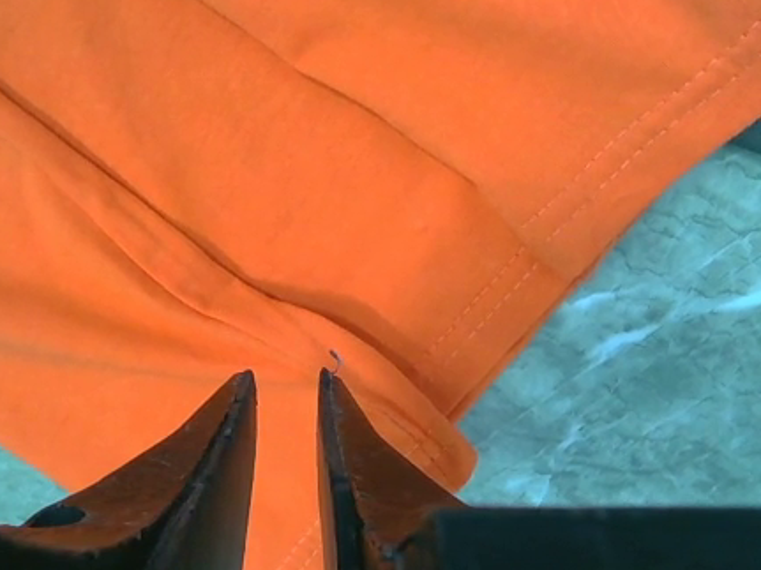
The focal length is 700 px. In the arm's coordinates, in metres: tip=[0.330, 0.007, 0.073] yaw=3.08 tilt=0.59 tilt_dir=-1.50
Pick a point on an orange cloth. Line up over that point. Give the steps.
Orange cloth: at (89, 150)
Spot straight below the gripper: (306, 325)
Error right in the picture ≈ -0.065 m
Error up in the picture ≈ 0.046 m
Picture right, in the arm's axes = (cos(yaw), sin(yaw)) = (cos(3.08), sin(3.08)) = (-0.998, 0.062)
Picture up, in the arm's axes = (-sin(yaw), cos(yaw)) = (-0.062, -0.998)
Move = error right * picture right + error up * picture up = -0.065 * (-0.998, 0.062) + 0.046 * (-0.062, -0.998) = (0.062, -0.050) m
New position = tip + move = (0.330, 0.007) + (0.062, -0.050) = (0.392, -0.043) m
Distance to move = sqrt(0.062^2 + (-0.050)^2) = 0.080 m
Lined up already (within 0.02 m)? 0.080 >= 0.02, so no
